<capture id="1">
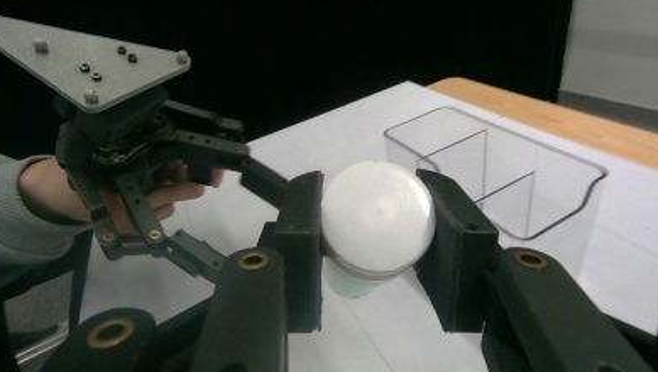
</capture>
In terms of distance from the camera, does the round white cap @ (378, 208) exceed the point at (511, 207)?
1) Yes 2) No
2)
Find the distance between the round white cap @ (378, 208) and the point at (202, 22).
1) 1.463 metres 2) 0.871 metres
2)
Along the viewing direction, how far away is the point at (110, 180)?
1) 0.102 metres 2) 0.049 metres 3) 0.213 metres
3)
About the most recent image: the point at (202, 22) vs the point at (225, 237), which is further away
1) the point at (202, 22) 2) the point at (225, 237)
1)
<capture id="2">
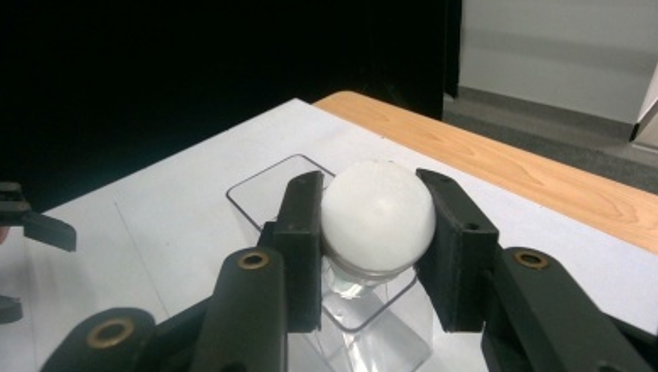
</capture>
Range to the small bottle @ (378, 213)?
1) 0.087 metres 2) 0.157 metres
1)
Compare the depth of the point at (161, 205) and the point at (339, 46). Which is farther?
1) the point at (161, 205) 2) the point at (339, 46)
2)
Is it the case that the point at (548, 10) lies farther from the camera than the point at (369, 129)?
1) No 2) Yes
2)
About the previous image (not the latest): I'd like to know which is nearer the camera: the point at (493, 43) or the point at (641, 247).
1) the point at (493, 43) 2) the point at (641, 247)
2)
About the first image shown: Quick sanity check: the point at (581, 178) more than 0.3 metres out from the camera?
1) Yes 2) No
2)
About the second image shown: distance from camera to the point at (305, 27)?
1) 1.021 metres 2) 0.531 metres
1)
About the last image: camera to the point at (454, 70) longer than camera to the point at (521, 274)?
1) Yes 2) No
1)
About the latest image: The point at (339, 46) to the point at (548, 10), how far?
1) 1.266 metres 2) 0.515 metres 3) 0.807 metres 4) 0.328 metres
3)
